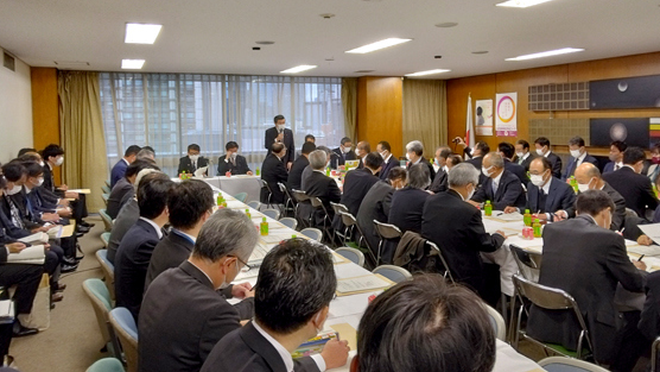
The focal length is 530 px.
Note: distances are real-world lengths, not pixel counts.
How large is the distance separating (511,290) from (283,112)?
9076mm

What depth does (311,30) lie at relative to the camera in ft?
20.3

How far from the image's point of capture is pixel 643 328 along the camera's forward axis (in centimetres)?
252

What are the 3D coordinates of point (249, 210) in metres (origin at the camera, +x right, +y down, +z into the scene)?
(-0.88, 0.27, 5.81)

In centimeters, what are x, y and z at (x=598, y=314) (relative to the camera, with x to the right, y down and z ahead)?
(154, 73, 298)

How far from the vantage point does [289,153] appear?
34.1ft

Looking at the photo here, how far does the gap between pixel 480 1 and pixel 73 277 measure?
5415mm

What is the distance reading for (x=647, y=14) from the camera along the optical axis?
18.1 feet

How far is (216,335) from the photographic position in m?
1.87

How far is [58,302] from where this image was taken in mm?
5441

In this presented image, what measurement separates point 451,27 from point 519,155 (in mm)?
4359

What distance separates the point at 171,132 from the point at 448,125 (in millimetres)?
7145

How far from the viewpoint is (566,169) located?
28.9 feet

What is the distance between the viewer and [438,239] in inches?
161

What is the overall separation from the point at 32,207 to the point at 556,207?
5.79 meters

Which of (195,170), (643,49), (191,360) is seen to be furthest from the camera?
(195,170)

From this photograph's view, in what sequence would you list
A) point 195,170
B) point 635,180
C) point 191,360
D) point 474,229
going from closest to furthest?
point 191,360 → point 474,229 → point 635,180 → point 195,170

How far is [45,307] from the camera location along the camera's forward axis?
4.79 meters

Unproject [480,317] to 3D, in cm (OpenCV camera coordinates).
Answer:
(28, 24, 97)

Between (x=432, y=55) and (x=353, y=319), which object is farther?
(x=432, y=55)

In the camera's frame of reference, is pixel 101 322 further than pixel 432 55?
No

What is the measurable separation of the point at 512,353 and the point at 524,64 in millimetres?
9504

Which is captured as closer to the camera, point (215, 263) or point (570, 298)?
point (215, 263)
